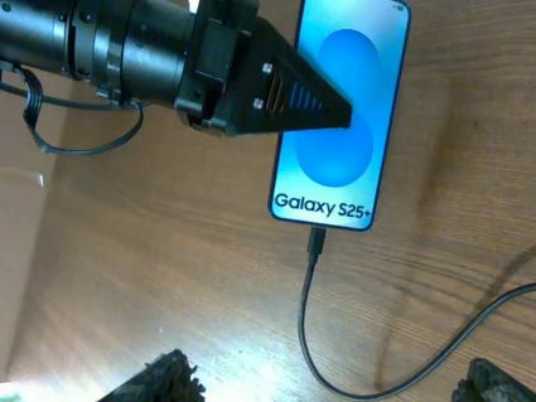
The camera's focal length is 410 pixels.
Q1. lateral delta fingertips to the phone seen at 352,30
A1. right: 1.2 cm

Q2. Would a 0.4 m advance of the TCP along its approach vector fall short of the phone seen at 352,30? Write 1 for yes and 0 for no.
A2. 0

